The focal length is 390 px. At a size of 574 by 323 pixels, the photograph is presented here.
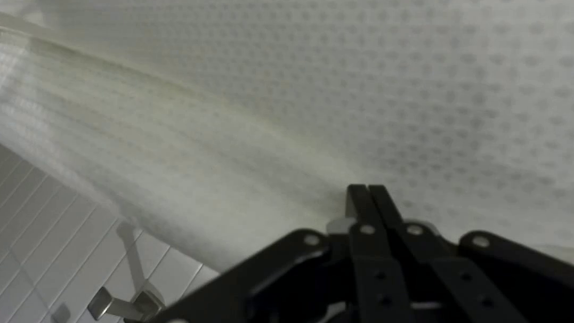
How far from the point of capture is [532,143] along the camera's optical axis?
14.1 cm

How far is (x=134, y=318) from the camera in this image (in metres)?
0.53

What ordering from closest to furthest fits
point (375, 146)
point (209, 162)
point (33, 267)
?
point (375, 146), point (209, 162), point (33, 267)

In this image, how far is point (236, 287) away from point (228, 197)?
9.5cm

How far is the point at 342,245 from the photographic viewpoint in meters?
0.12

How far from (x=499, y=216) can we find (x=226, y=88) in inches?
5.54

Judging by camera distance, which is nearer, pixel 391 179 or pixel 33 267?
pixel 391 179

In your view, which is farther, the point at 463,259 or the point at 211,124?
the point at 211,124

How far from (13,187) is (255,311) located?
104.9 centimetres

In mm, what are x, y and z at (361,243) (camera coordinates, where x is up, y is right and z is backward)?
(-25, 22, -117)

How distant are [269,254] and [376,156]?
0.272ft

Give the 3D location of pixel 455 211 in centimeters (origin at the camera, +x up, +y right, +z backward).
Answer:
(-2.1, 7.1, -16.3)

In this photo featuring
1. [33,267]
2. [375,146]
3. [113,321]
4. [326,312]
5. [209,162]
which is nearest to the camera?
[326,312]

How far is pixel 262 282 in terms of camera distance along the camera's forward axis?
97mm

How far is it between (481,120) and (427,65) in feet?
0.10

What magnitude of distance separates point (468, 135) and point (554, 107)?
0.03 meters

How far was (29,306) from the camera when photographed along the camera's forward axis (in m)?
0.69

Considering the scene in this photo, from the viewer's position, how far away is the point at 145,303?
55.8 centimetres

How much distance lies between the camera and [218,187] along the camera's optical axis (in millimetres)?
192

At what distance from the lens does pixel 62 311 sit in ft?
2.12

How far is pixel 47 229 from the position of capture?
78.3 cm

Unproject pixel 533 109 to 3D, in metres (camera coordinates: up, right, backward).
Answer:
(0.019, 0.088, -0.138)

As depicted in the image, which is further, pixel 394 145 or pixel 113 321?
pixel 113 321
